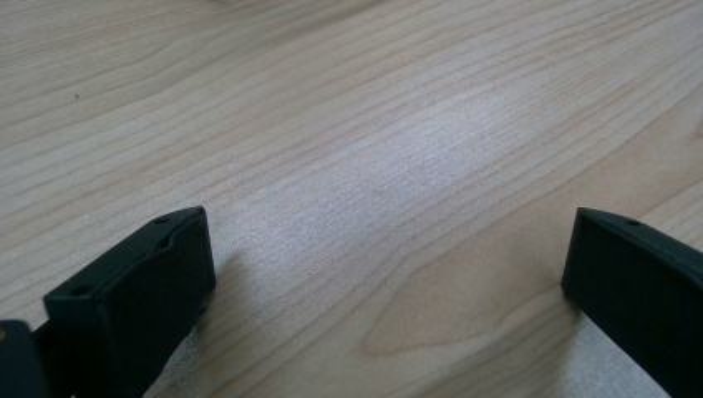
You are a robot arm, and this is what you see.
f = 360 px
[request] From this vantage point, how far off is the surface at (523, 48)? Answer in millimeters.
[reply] 136 mm
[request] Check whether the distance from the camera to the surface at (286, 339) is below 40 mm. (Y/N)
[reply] N
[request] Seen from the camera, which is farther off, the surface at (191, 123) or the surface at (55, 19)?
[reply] the surface at (55, 19)
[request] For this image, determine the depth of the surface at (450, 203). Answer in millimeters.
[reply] 107 mm
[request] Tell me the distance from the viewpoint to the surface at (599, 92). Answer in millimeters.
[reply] 127 mm
